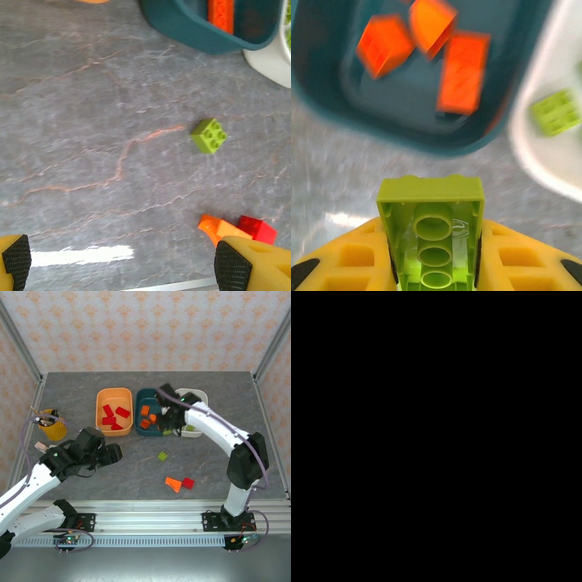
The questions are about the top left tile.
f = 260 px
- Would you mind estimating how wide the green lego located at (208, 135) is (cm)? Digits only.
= 3.7
